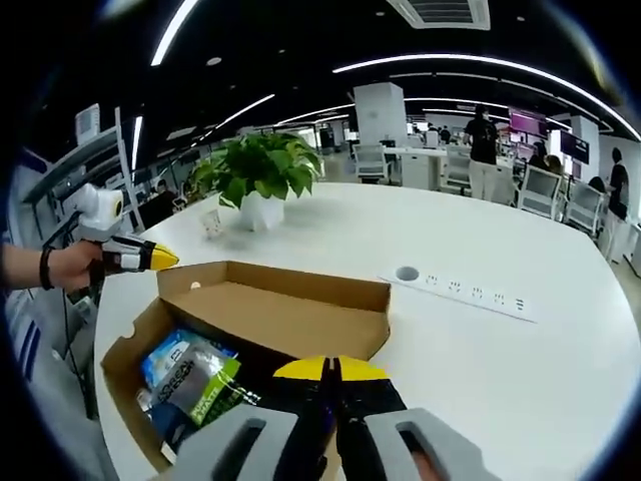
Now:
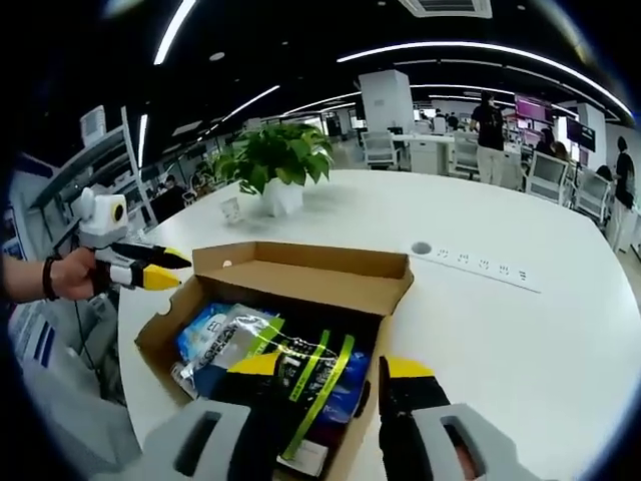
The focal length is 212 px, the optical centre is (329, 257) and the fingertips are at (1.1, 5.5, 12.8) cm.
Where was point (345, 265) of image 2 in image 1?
[322, 294]
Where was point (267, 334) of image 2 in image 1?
[222, 377]
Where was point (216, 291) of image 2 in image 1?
[181, 317]
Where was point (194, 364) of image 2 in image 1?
[154, 397]
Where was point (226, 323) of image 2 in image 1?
[185, 356]
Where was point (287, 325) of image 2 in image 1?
[243, 370]
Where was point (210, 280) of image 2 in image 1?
[173, 306]
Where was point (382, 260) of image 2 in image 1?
[363, 290]
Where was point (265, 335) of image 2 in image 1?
[221, 378]
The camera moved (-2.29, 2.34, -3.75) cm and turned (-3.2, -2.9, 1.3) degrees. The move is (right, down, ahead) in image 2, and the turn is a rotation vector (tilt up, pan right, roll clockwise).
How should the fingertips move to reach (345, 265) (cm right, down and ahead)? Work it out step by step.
Same point in image 1: (322, 294)
Lens distortion: small
With the camera's turn undone = (322, 294) rotated by (3.2, 2.9, -1.3) degrees = (333, 282)
Shift in y = 282 − 265 = 17 px
Pixels from centre = 282 − 257 = 25 px
Depth = (focal length × move down − pixels from centre × move ahead) ÷ shift = (212 × 2.34 − 25 × (-3.75)) ÷ 17 = (496.08 − (-93.75)) ÷ 17 = 589.83 ÷ 17 = 34.7 cm
Right of the camera ≈ 2.5 cm
Down from the camera ≈ 1.2 cm
From the fingertips = (right, down, depth) − fingertips = (2.5, 1.2, 34.7) − (1.1, 5.5, 12.8) = (1.4, -4.3, 21.9) cm
If I closed now, would that point be between the fingertips? no
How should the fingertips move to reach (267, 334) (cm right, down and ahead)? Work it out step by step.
Same point in image 1: (222, 377)
Lens distortion: too large to triangulate
Depth ≈ 19.8 cm
Right of the camera ≈ -6.3 cm
Down from the camera ≈ 7.7 cm
From the fingertips = (right, down, depth) − fingertips = (-6.3, 7.7, 19.8) − (1.1, 5.5, 12.8) = (-7.4, 2.2, 7.0) cm
If I closed now, would that point be between the fingertips? no
